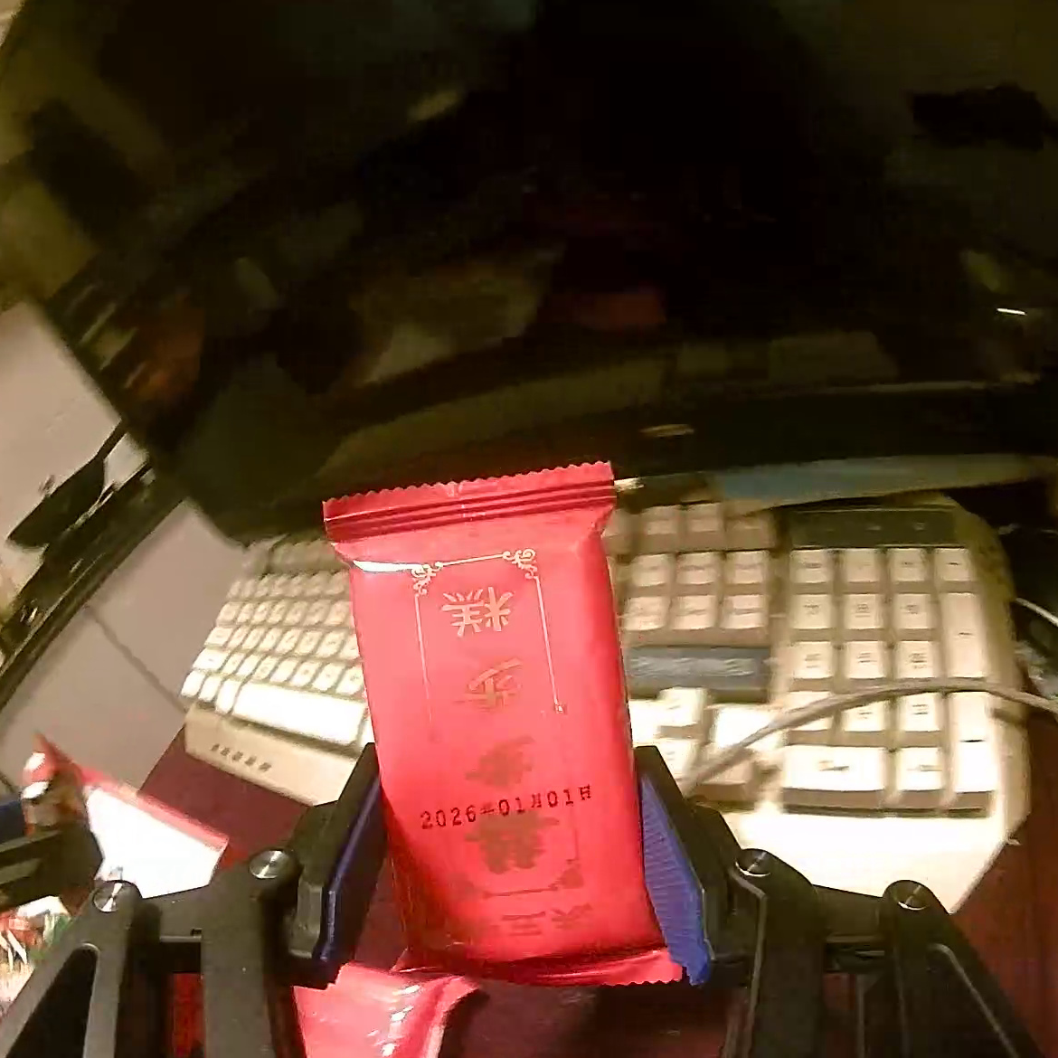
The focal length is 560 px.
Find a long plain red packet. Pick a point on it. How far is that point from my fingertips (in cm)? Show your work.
Where the fingertips would meet: pixel (511, 766), depth ≈ 12.9 cm
Long plain red packet: pixel (504, 732), depth ≈ 10.2 cm
Ahead = object depth - fingertip depth = 10.2 - 12.9 = -2.7 cm
Right of the fingertips ≈ -0.2 cm
Down from the fingertips ≈ -1.4 cm
Total distance = sqrt(ahead^2 + right^2 + down^2) = sqrt((-2.7)^2 + (-0.2)^2 + (-1.4)^2) = 3.0 cm
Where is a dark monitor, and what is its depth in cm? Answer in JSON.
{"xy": [585, 262], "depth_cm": 17.1}
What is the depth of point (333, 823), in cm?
8.5
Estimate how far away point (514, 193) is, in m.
0.155
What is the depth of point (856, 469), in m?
0.192
